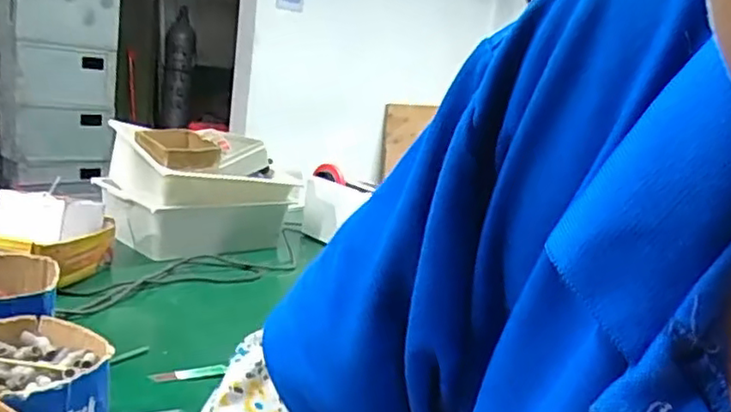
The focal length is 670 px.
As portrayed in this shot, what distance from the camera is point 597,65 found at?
224 mm

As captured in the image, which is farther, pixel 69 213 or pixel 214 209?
pixel 214 209

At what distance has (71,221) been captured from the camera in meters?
1.08

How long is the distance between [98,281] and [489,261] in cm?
95.8

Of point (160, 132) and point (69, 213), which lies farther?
point (160, 132)

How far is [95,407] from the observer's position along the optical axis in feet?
2.08

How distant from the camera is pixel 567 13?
23.5 cm

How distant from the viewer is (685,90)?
183 millimetres

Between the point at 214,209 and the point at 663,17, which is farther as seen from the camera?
the point at 214,209

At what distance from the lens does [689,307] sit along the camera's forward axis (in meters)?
0.17

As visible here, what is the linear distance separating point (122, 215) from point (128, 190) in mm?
71

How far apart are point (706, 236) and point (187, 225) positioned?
117.2 cm

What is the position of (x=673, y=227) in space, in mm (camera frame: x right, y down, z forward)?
(81, 6, 174)

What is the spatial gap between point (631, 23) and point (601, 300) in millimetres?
97

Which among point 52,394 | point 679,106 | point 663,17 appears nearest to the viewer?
point 679,106

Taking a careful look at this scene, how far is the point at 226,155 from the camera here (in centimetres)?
134.5

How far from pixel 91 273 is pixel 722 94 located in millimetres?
1089

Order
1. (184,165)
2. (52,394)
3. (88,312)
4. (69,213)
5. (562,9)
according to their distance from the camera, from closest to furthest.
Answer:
(562,9) → (52,394) → (88,312) → (69,213) → (184,165)

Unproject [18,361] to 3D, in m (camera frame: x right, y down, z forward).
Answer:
(-0.337, 0.151, 0.645)

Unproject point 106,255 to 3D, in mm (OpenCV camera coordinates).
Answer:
(-454, 87, 1166)

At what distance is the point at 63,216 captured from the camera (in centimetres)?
107.2

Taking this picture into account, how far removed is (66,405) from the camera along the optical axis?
1.942ft

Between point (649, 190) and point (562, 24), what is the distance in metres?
0.08
